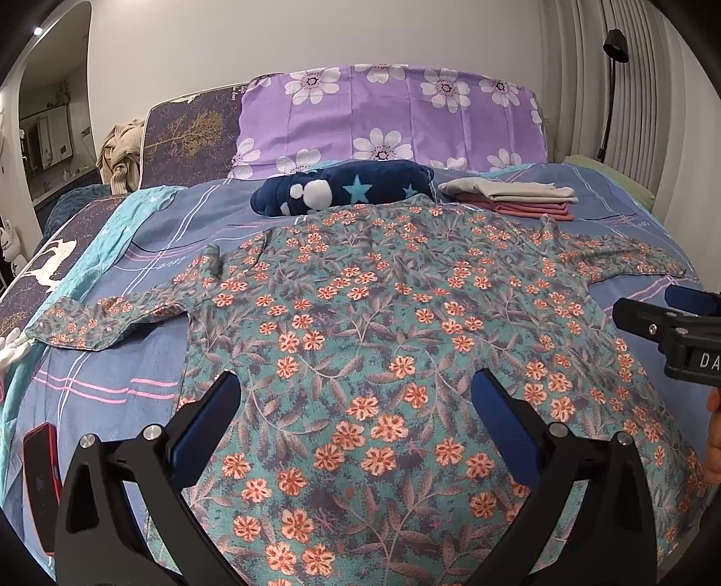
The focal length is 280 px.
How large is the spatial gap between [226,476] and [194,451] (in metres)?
0.10

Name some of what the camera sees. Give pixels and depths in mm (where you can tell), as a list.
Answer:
- purple flowered pillow (388,117): 958 mm
- red phone (43,478)

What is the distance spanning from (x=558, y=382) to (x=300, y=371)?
19.9 centimetres

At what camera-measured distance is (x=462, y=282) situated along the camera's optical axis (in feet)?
0.92

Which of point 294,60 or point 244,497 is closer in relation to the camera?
point 244,497

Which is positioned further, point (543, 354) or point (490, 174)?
point (490, 174)

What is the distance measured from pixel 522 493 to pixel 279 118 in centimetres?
123.5

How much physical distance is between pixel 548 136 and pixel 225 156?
5.286 feet

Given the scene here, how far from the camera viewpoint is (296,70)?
92.0 cm

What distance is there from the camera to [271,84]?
90.9cm

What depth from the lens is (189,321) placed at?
252 millimetres

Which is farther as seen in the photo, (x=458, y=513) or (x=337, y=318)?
(x=337, y=318)

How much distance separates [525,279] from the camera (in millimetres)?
281

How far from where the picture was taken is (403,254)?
0.32 metres

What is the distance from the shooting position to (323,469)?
140 millimetres

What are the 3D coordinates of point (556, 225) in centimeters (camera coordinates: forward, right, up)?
(34.7, 31.6, 10.9)

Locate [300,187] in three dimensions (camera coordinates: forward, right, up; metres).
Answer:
(0.492, -0.109, 0.200)

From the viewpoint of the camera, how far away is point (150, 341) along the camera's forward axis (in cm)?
23.9
